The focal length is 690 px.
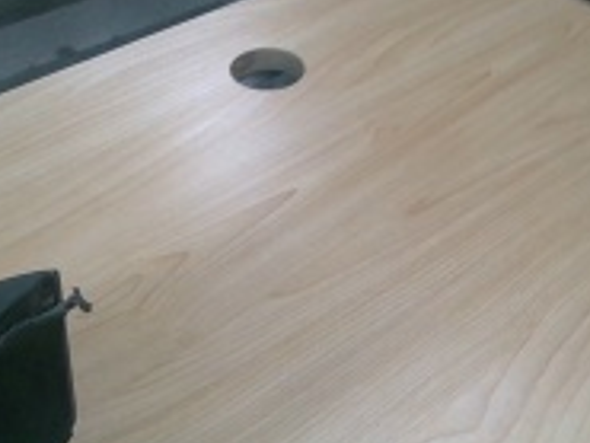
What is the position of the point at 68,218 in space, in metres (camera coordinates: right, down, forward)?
(-0.118, -0.001, 0.368)

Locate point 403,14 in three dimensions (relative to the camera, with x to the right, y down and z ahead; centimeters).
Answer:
(8.0, -15.2, 51.5)

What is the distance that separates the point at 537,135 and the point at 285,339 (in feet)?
0.697

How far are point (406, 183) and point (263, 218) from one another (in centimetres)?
8.4

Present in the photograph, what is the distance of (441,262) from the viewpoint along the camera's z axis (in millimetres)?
346

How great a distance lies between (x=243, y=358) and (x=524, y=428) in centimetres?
12.4

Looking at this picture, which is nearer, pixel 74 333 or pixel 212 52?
pixel 74 333

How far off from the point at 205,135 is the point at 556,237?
0.207m

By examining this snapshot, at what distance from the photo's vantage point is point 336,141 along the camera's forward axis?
1.351ft

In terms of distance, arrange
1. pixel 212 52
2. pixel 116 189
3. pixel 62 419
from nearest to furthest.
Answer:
pixel 62 419 → pixel 116 189 → pixel 212 52

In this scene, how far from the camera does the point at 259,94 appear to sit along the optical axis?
1.461 ft

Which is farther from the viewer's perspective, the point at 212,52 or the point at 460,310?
the point at 212,52

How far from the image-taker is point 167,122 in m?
0.424

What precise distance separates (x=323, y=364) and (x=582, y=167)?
0.204 meters

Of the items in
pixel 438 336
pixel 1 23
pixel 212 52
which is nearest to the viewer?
pixel 438 336

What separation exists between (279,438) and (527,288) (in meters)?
0.144

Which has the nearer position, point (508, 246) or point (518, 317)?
point (518, 317)

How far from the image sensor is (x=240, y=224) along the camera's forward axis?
0.364m

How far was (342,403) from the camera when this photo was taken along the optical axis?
29.1cm

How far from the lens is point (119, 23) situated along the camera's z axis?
66.26 inches

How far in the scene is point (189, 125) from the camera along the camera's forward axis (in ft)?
1.386

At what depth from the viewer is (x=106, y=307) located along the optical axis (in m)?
0.326

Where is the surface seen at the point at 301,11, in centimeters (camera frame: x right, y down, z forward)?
(0.5, -15.4, 51.7)
